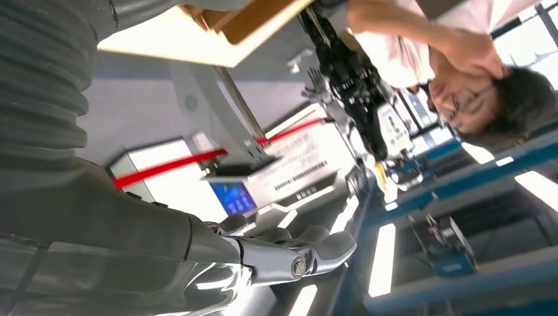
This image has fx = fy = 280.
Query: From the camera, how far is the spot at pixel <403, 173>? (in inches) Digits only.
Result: 86.5
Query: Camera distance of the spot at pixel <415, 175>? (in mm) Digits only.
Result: 2172
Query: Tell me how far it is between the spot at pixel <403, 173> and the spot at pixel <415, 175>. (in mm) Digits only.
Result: 86
